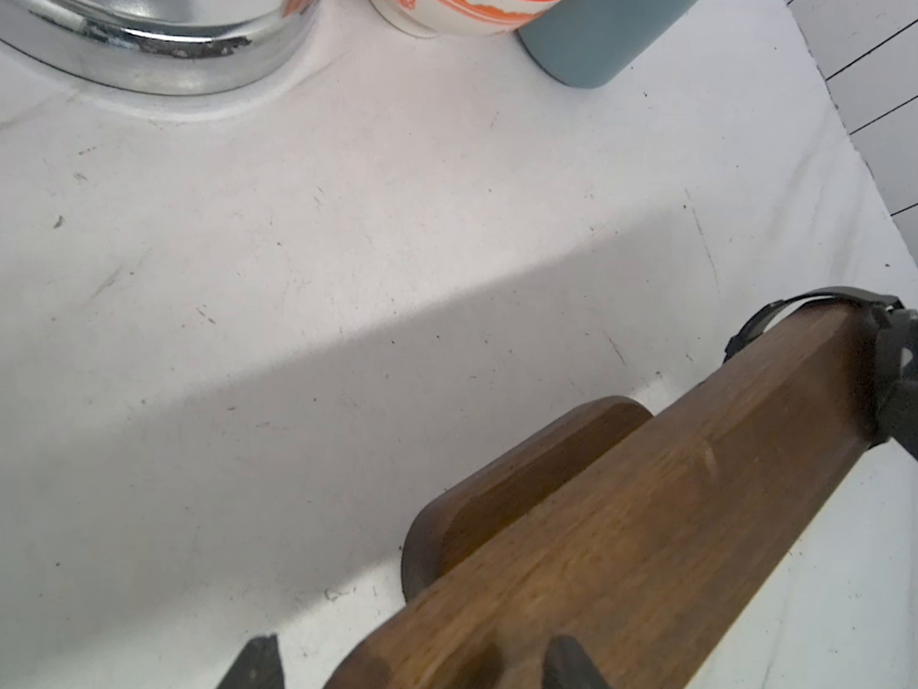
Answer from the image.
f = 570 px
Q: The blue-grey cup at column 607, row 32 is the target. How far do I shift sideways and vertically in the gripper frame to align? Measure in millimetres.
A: right: 100 millimetres; up: 87 millimetres
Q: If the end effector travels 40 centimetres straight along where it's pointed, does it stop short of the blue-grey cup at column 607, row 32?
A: no
